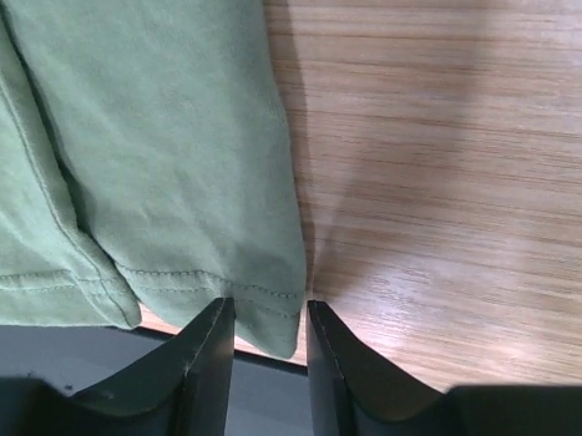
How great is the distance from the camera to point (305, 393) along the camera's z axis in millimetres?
184

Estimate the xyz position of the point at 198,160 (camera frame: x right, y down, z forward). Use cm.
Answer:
(-2.4, -1.5, 12.5)

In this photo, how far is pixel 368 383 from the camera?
0.080 m

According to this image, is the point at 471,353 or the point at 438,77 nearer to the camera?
the point at 438,77

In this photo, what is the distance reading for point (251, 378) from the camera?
0.621 ft

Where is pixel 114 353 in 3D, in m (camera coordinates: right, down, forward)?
(-0.080, 0.061, 0.213)

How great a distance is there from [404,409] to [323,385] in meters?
0.057

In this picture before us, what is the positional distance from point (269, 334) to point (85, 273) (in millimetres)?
64

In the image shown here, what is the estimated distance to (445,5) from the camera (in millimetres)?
93

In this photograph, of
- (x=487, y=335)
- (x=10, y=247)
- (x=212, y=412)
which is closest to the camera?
(x=212, y=412)

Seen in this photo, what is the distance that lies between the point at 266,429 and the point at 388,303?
10.2 centimetres

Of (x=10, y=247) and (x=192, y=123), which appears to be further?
(x=10, y=247)

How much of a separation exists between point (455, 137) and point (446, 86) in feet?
0.038

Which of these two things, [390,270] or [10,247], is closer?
[390,270]

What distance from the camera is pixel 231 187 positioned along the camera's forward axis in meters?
0.127

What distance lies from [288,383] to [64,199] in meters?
0.104

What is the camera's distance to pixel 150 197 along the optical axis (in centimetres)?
13.8

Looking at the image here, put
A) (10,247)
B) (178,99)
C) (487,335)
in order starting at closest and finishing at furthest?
1. (178,99)
2. (487,335)
3. (10,247)

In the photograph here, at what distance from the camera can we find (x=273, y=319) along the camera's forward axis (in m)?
0.148

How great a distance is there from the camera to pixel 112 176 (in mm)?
137

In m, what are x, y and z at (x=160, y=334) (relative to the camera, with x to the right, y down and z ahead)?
(-0.054, 0.048, 0.195)

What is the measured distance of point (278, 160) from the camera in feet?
0.392

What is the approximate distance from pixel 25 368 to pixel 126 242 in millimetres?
159
